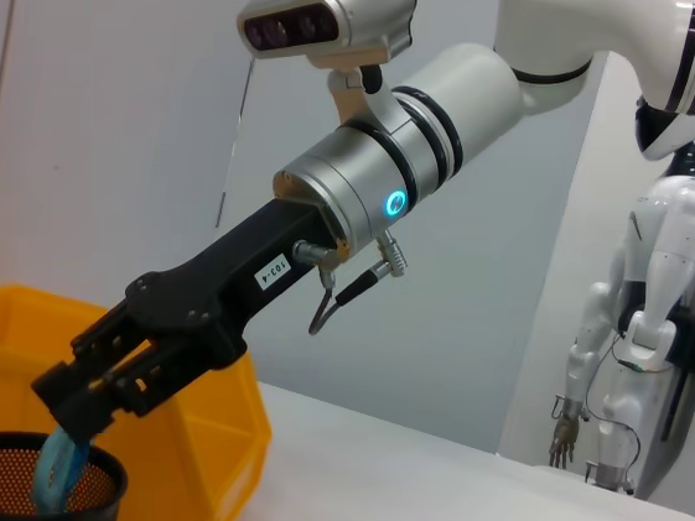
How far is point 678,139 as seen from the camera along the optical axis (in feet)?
6.485

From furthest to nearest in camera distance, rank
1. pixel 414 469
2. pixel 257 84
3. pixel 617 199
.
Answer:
1. pixel 617 199
2. pixel 257 84
3. pixel 414 469

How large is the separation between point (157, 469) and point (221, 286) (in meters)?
0.128

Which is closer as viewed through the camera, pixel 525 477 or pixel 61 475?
pixel 61 475

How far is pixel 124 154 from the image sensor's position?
0.663 metres

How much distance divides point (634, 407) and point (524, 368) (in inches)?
33.36

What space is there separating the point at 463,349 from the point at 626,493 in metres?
1.142

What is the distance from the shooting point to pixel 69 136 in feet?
1.905

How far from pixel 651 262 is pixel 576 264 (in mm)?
715

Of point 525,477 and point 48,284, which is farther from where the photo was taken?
point 525,477

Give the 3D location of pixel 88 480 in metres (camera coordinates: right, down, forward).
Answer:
(-0.122, 0.104, 0.353)

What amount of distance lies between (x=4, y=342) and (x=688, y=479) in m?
1.796

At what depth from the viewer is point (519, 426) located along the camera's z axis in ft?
8.527

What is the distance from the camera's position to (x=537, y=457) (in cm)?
258.5

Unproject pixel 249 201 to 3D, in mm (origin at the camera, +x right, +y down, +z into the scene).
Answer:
(-116, -71, 894)

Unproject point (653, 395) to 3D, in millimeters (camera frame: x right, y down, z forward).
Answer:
(717, 318, 1806)

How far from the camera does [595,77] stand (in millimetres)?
874

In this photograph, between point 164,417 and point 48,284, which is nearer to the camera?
point 164,417

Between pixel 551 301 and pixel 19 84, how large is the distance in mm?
2256

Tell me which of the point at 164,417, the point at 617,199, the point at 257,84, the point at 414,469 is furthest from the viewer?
the point at 617,199

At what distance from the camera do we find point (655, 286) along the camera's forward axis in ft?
5.876

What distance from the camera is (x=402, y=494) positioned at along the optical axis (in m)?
0.639

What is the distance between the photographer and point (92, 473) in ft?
1.154
